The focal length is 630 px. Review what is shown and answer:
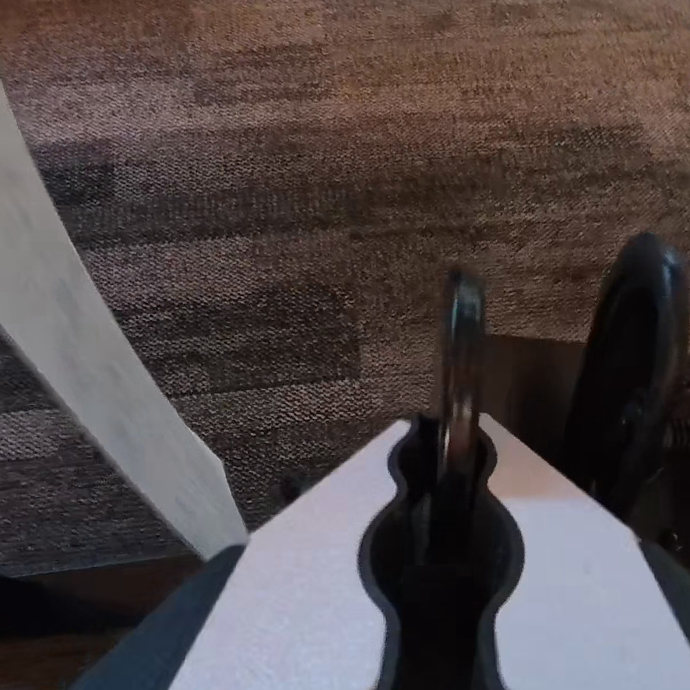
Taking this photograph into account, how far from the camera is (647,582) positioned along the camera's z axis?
0.248ft

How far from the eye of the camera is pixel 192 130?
1.134 m

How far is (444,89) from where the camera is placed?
1.139m

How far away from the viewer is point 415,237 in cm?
99.9

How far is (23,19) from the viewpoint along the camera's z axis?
128.1 cm

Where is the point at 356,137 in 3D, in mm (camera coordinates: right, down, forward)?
(35, -309, 1103)

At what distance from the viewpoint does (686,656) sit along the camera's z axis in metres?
0.063

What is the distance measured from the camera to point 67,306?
1.590ft

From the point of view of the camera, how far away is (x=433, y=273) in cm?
96.3

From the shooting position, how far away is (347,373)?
2.932 ft

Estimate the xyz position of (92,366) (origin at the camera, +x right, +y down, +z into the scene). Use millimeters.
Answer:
(-167, 23, 471)
